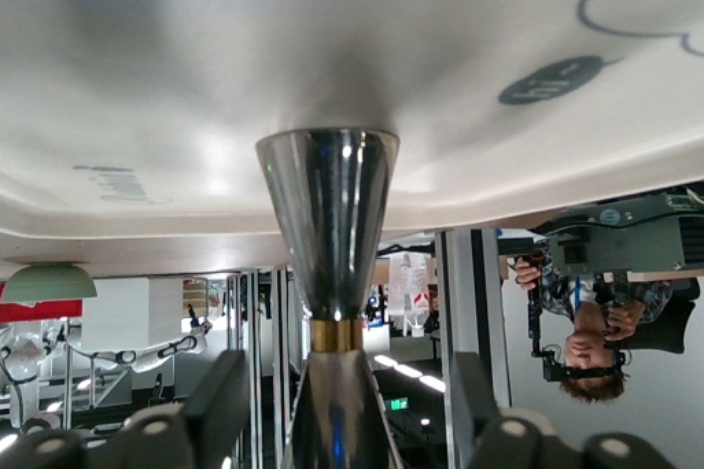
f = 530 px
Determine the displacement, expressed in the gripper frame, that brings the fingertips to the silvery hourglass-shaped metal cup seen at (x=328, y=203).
Left 3mm / up 63mm / back 26mm.

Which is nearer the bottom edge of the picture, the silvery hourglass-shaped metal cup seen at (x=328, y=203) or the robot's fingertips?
The robot's fingertips.

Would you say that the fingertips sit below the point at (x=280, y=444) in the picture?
No.

